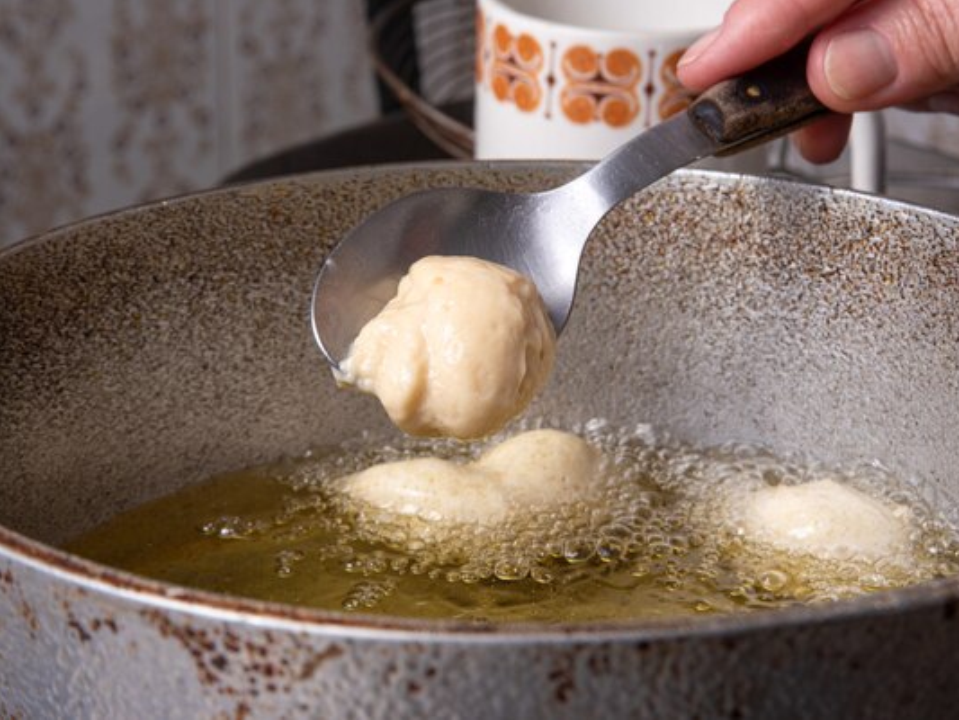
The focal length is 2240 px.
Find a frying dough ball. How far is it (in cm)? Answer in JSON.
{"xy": [483, 481], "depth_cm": 44.4}
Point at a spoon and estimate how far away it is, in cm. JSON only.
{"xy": [553, 211], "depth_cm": 44.5}
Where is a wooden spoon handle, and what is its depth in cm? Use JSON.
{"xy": [758, 103], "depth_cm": 44.1}
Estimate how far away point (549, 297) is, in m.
0.444
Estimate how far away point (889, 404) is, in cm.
45.0
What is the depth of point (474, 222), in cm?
44.8
